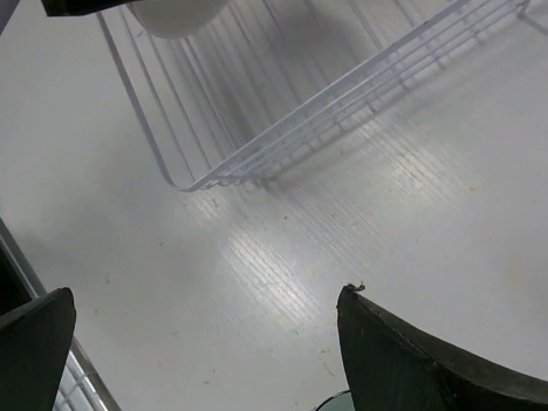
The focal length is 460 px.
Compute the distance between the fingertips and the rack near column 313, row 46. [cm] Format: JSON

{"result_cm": 34.4}

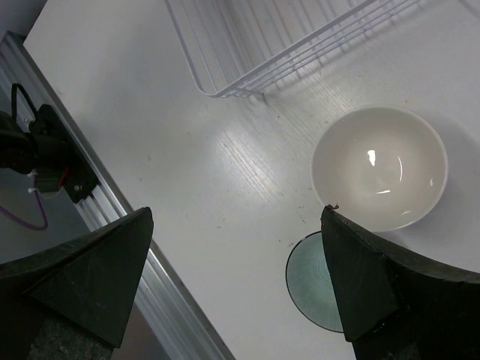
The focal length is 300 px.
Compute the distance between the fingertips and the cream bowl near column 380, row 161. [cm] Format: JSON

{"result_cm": 25.0}

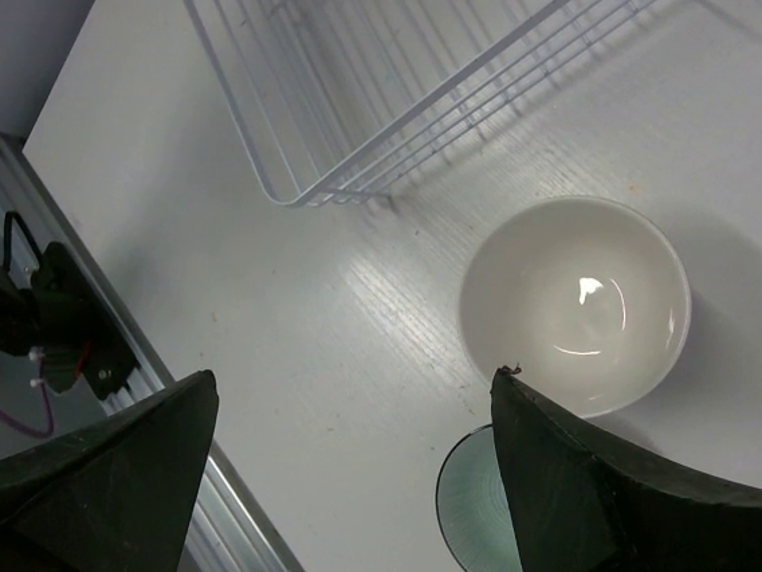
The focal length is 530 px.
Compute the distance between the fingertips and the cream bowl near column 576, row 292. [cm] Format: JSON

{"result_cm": 23.6}

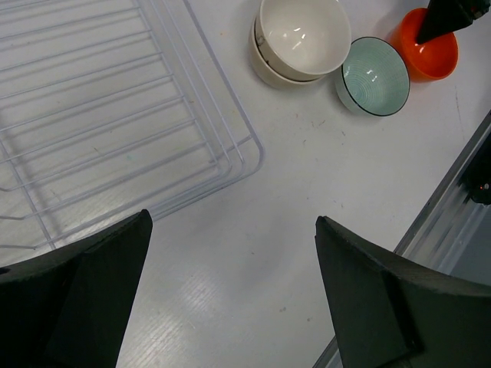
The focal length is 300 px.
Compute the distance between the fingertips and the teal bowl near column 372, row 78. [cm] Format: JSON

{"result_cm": 39.2}

